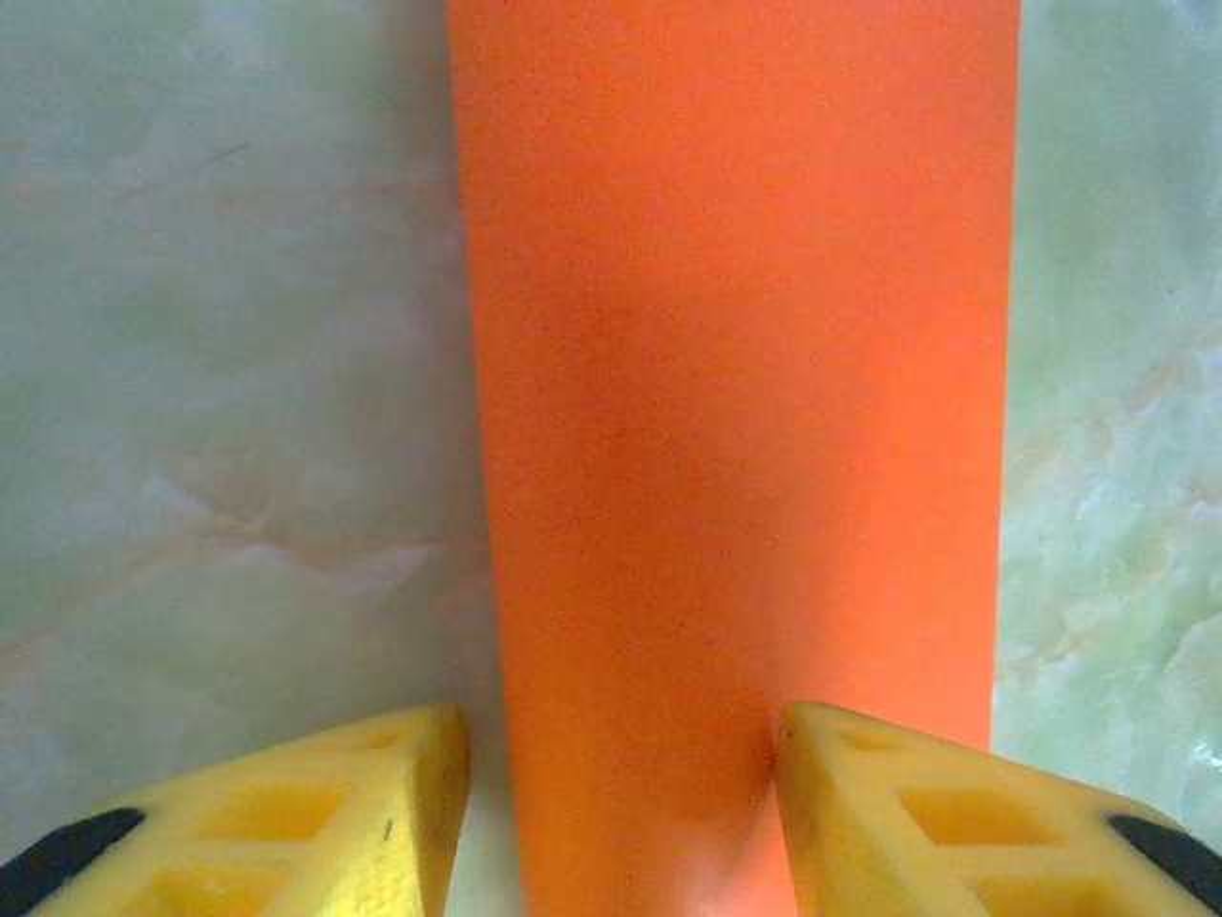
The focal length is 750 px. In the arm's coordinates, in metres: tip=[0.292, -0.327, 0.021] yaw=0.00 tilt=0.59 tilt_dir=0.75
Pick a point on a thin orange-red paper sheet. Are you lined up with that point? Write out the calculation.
Thin orange-red paper sheet: at (736, 205)
Going straight down, the gripper lands at: (607, 681)
Gap right in the picture ≈ 0.018 m
Gap up in the picture ≈ 0.062 m
Picture right, in the arm's axes = (cos(yaw), sin(yaw)) = (cos(0.00), sin(0.00)) = (1.000, 0.000)
Picture up, in the arm's axes = (-sin(yaw), cos(yaw)) = (0.000, 1.000)
Move = gap right * picture right + gap up * picture up = 0.018 * (1.000, 0.000) + 0.062 * (0.000, 1.000) = (0.018, 0.062) m
New position = tip + move = (0.292, -0.327) + (0.018, 0.062) = (0.310, -0.265) m
Distance to move = sqrt(0.018^2 + 0.062^2) = 0.065 m
Lined up (within 0.02 m)? 0.065 >= 0.02, so no
